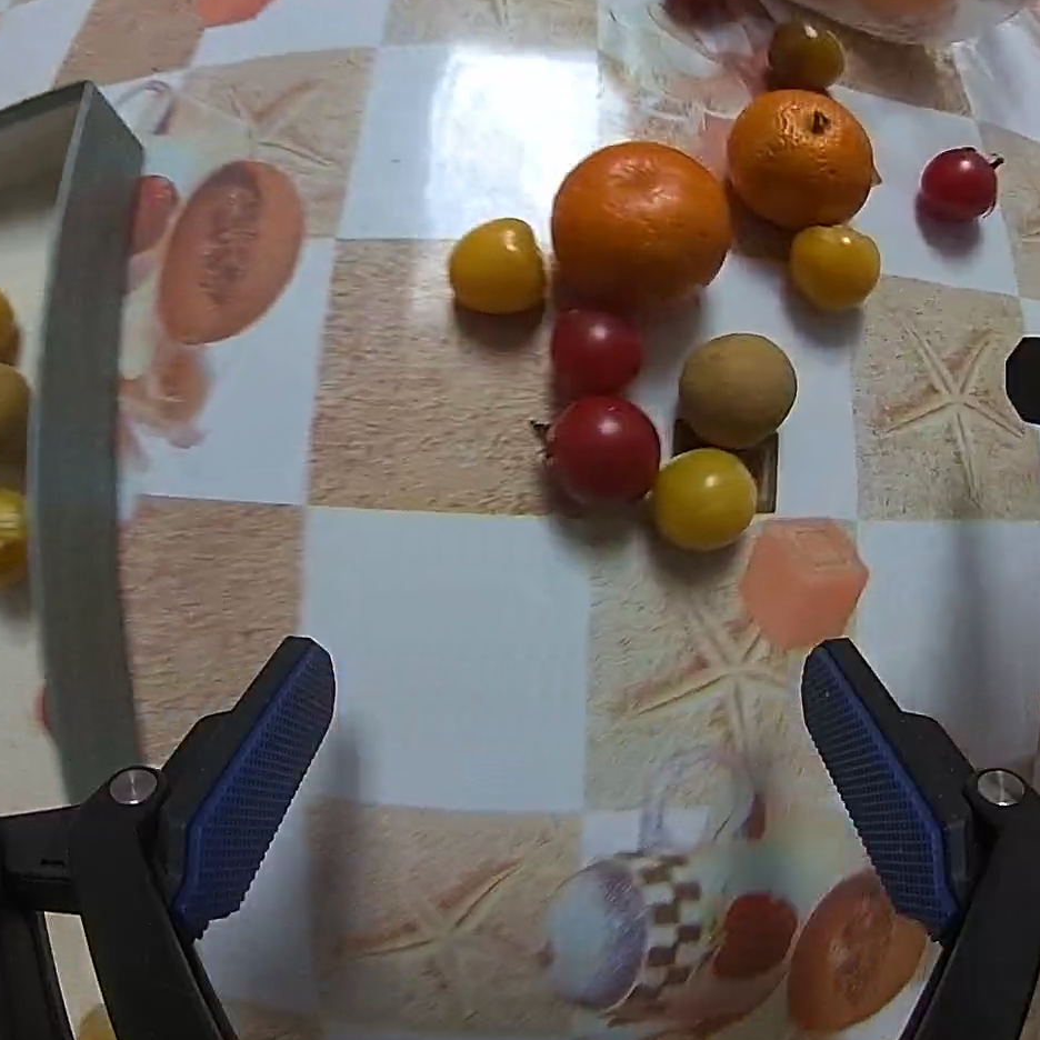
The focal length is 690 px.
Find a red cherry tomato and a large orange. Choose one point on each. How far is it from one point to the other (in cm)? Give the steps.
Red cherry tomato: pixel (600, 440), depth: about 13.3 cm
Large orange: pixel (643, 225), depth: about 12.9 cm
Offset across the image: about 4.3 cm
Depth offset = 13.3 - 12.9 = 0.4 cm
Total distance = sqrt(offset across the image^2 + depth offset^2) = sqrt(4.3^2 + 0.4^2) = 4.3 cm
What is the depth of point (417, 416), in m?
0.150
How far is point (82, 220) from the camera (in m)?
0.128
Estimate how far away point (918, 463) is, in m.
0.156
